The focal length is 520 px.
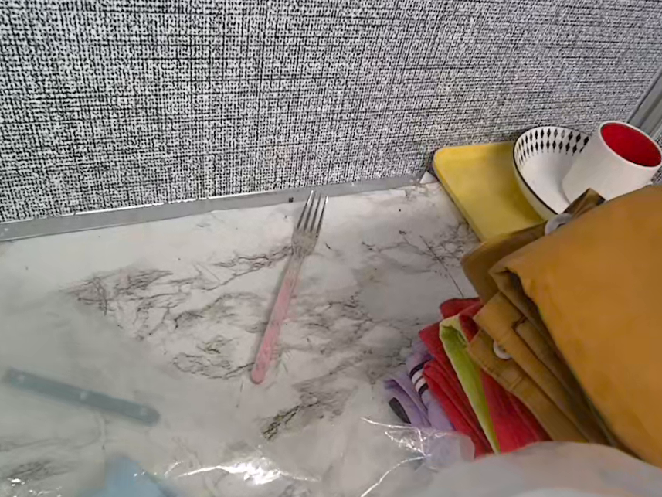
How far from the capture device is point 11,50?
0.42m

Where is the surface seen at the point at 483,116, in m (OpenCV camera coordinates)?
(0.190, -0.147, 0.686)

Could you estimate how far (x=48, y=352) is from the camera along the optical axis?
0.39 metres

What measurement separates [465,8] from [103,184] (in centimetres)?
39.8

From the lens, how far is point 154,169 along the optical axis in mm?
525

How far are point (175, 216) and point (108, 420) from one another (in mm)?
218

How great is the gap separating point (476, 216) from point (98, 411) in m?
0.45

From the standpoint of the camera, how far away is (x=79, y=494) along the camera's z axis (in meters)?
0.33

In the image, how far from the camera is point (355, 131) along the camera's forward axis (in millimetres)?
610

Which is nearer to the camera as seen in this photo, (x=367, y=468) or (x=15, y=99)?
(x=367, y=468)

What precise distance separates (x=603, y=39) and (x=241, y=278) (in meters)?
0.53

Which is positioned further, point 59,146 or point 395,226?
point 395,226

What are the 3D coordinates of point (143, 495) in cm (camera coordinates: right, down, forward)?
(-13.1, 16.2, 33.5)

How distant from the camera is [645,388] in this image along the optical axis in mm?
291

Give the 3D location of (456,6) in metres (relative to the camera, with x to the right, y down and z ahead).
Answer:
(0.125, -0.222, 0.572)

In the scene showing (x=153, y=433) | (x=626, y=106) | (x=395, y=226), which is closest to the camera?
(x=153, y=433)

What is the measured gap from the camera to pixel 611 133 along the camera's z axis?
657mm

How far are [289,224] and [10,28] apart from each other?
27.2cm

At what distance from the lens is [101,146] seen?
1.604ft

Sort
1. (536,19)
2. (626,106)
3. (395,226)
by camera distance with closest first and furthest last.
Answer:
(395,226), (536,19), (626,106)

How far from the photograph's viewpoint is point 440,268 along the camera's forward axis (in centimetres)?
56.2

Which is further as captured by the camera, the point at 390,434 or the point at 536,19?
the point at 536,19

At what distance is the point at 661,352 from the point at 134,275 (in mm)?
403
